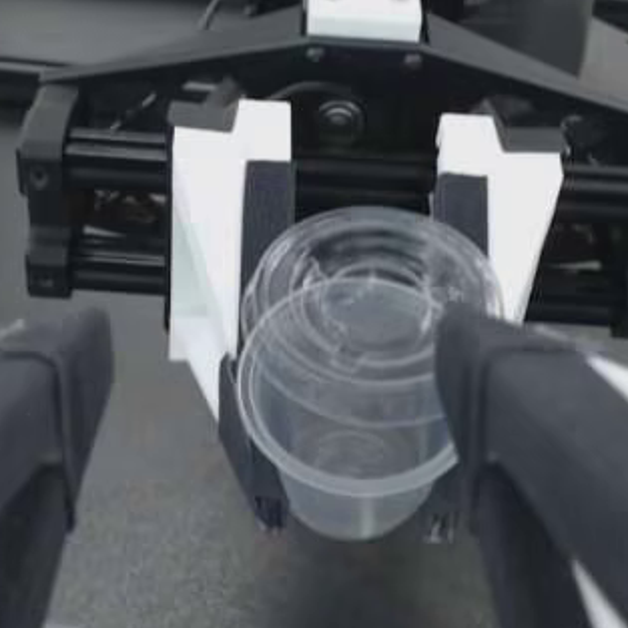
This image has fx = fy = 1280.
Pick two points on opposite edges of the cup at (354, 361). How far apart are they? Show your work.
True size ~ 6.0 cm
Edges: (307, 524), (398, 210)
Size in pixels = sqrt((398 - 307)**2 + (524 - 210)**2) = 327 px
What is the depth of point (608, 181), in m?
0.28
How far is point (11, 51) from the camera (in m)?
0.72
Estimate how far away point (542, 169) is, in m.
0.27
